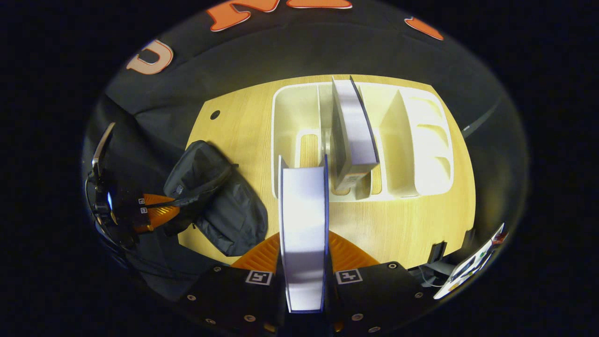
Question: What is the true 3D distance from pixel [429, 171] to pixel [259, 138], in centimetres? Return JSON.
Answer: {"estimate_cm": 47.2}

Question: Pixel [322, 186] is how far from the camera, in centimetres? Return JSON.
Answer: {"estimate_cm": 11.1}

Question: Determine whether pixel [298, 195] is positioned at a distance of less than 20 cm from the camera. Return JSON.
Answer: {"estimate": true}

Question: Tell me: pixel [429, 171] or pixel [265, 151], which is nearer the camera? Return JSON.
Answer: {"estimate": "pixel [429, 171]"}

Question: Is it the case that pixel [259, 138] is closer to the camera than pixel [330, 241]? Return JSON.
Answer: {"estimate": false}

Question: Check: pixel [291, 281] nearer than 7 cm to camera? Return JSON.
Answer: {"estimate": false}

